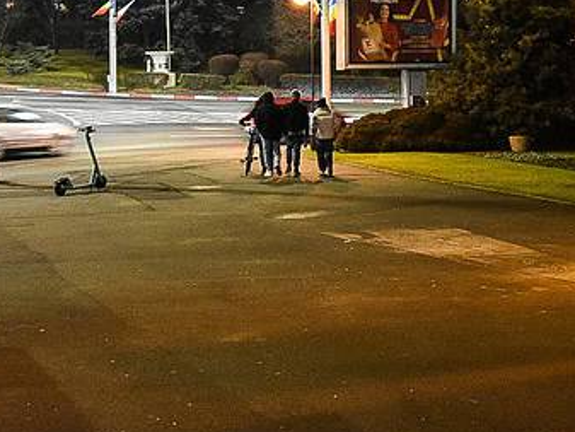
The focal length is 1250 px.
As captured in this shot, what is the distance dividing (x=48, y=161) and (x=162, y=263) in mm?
15869

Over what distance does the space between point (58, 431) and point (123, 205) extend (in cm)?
1145

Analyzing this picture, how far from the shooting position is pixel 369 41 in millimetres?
33078

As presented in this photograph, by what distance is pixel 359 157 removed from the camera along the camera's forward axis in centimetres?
2702

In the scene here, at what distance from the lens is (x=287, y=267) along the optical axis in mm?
12809

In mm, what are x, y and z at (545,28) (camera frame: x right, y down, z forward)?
(5983, -4350, 28494)

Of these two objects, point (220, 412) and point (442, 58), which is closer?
point (220, 412)

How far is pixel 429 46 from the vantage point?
33579 mm

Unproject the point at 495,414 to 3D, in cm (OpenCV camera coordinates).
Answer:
(122, 116, 737)

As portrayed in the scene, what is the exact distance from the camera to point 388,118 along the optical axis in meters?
29.9

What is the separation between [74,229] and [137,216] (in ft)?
4.79

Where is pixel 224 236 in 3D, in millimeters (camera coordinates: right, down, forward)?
(-750, 238, 15086)

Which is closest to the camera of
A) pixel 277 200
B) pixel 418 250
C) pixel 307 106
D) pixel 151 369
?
pixel 151 369

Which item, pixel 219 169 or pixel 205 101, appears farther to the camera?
pixel 205 101

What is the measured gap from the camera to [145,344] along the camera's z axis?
369 inches

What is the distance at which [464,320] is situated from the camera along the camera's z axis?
1013 cm

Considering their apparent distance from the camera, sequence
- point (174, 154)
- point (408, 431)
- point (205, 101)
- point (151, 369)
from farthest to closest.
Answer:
1. point (205, 101)
2. point (174, 154)
3. point (151, 369)
4. point (408, 431)

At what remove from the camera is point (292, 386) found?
26.5 feet

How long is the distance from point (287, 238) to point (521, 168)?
10.5 metres

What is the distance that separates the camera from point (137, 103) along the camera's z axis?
56.3m

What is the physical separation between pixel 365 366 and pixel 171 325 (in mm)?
2032

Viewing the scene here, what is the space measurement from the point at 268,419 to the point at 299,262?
19.1ft

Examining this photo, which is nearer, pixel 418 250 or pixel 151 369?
pixel 151 369
